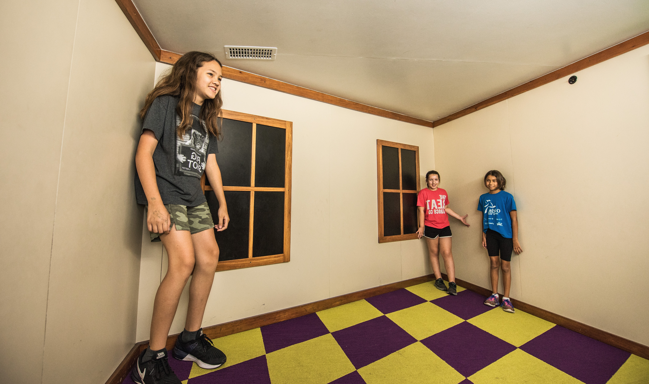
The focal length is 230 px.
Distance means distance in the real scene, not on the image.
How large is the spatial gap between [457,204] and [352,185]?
1501 mm

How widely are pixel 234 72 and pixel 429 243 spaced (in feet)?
9.36

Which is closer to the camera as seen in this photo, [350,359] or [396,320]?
[350,359]

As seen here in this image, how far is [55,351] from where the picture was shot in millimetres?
878

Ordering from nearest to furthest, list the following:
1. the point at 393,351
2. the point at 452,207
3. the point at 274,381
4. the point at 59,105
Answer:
the point at 59,105
the point at 274,381
the point at 393,351
the point at 452,207

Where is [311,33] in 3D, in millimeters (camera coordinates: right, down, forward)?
(-90, -1132, 1606)

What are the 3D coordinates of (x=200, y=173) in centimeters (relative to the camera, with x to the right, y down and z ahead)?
(-80, -12, 146)

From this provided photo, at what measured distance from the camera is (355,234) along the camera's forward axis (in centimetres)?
252

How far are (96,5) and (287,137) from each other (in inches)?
53.9

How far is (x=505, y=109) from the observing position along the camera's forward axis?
247 centimetres

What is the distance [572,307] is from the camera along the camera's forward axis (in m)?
1.94

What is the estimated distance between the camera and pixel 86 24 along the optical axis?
1019mm

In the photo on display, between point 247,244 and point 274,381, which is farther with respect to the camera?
point 247,244

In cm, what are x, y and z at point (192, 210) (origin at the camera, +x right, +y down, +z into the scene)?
(-84, 12, 143)

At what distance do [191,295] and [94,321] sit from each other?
44cm

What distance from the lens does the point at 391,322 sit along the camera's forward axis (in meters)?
2.00

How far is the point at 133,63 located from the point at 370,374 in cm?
243

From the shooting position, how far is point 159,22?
150 cm

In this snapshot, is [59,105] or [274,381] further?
[274,381]

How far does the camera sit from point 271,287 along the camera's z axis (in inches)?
79.4

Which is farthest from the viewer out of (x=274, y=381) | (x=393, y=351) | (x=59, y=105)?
(x=393, y=351)

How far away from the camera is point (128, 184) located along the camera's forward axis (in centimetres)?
137

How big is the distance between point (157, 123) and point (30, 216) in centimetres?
67
